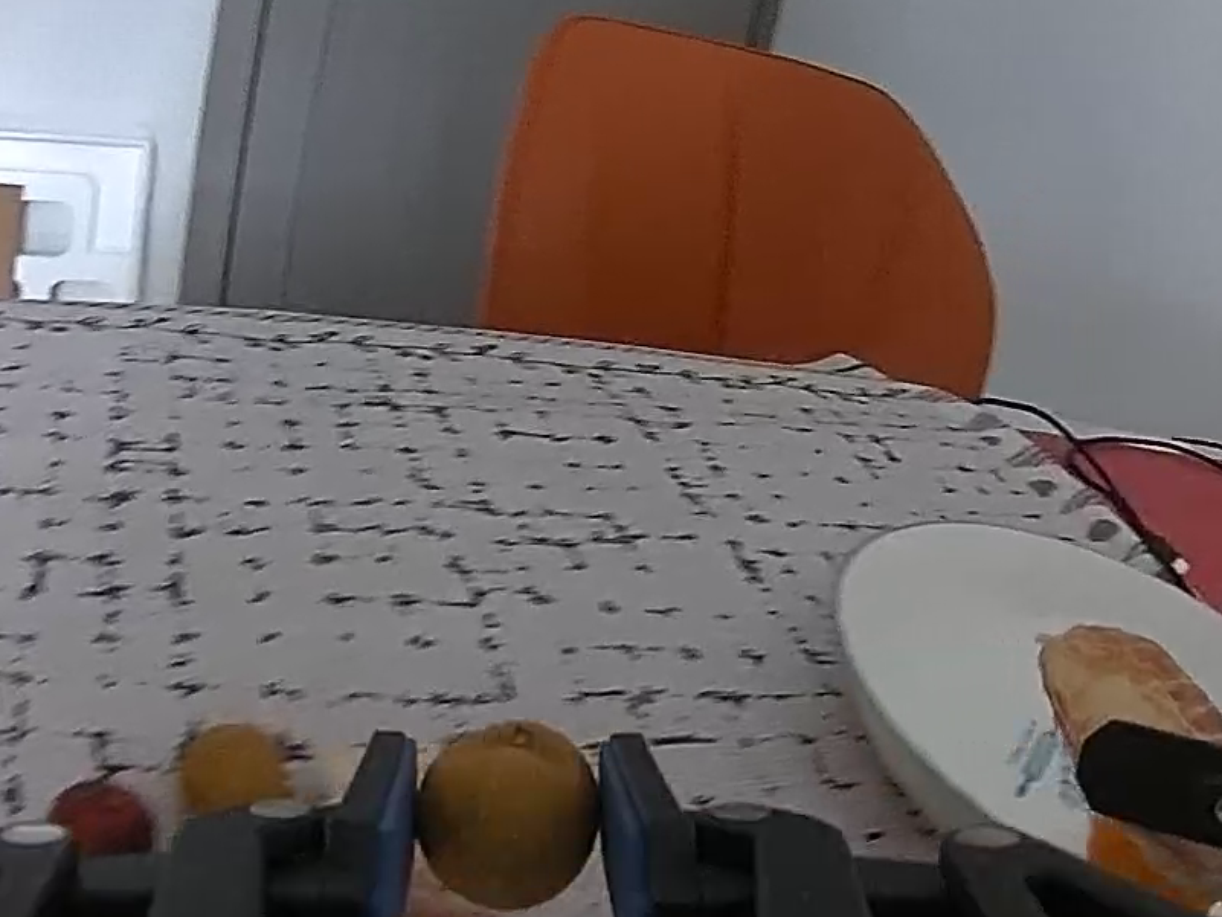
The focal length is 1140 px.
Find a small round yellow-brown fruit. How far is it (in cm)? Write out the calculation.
Location: (504, 810)
Endpoints: (506, 723), (506, 910)
Apparent span = 910 − 723 = 187 px
True span ≈ 2.3 cm
Depth = focal length × true span / apparent span = 1140 × 2.3 / 187 = 14.0 cm
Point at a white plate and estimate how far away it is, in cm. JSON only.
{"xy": [945, 612], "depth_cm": 36.8}
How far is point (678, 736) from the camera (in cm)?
31.4
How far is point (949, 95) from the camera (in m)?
1.362
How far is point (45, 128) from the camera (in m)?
1.529
